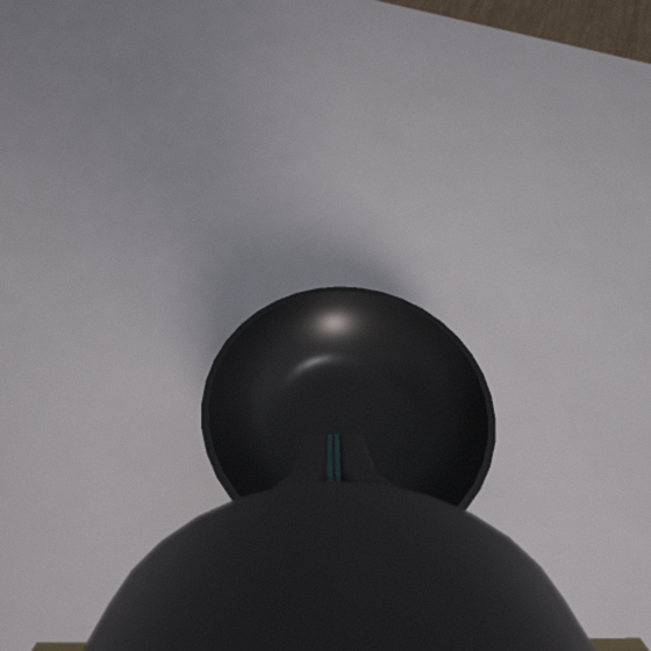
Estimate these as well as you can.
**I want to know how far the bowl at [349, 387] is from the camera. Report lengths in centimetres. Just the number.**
23.6

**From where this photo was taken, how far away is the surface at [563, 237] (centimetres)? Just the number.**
30.8

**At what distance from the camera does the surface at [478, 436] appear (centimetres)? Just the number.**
20.2

